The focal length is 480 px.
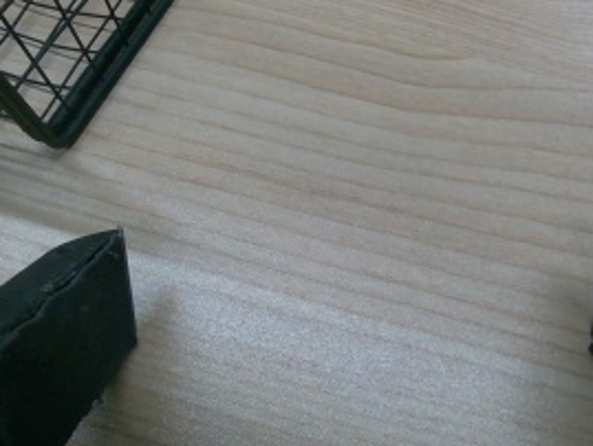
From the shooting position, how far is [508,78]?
0.403 ft

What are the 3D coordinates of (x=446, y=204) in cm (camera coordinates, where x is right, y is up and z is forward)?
(3.4, 0.4, 10.8)

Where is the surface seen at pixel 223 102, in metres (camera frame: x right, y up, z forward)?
(-0.019, 0.031, 0.124)

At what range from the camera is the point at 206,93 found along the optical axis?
12.5 centimetres

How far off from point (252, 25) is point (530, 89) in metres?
0.078

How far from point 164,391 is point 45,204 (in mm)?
53

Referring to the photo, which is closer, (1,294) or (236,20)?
(1,294)

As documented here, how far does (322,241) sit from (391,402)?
1.40 inches

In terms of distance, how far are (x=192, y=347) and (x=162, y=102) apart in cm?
6.4

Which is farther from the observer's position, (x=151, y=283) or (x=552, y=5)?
(x=552, y=5)

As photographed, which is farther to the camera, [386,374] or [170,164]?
[170,164]

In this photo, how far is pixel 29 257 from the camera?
107mm

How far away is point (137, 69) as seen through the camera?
130 mm

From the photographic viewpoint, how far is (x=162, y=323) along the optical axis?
0.099 meters

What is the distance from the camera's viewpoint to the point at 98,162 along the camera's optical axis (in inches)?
4.63

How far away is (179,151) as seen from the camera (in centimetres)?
11.8

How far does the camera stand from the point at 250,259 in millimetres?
104

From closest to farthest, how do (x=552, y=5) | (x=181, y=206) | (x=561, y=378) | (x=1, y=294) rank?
(x=1, y=294) → (x=561, y=378) → (x=181, y=206) → (x=552, y=5)

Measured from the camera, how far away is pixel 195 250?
106 mm

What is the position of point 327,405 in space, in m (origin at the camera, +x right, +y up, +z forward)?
(0.006, -0.034, 0.091)

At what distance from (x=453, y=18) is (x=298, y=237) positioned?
8.0 cm

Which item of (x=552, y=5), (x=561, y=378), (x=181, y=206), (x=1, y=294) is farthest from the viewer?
(x=552, y=5)

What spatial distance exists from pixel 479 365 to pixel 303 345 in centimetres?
3.5
